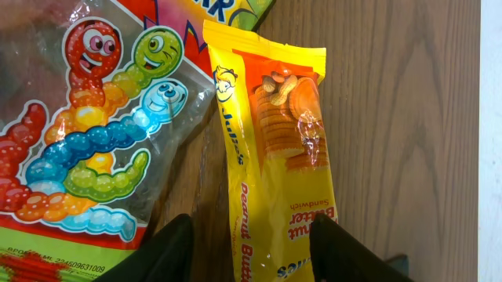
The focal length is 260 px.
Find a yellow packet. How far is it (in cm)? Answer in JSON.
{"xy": [269, 73], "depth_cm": 10.3}
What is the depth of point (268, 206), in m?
0.10
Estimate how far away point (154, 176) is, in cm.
9.5
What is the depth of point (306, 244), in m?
0.10
